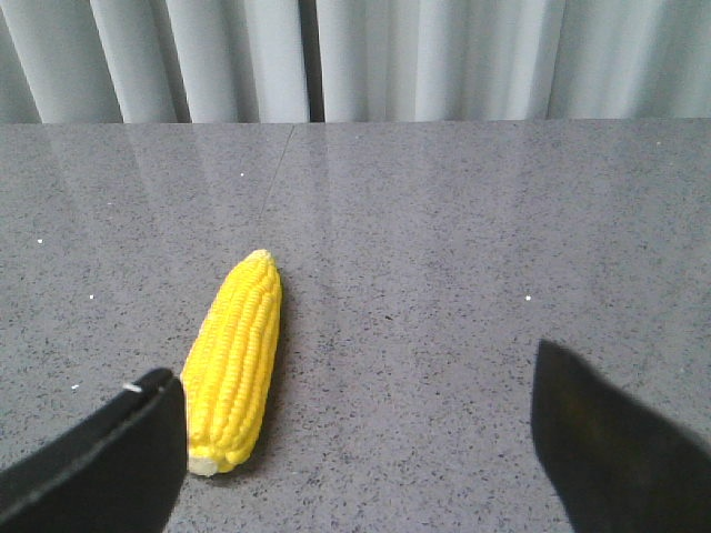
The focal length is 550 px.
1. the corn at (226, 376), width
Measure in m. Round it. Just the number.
0.05
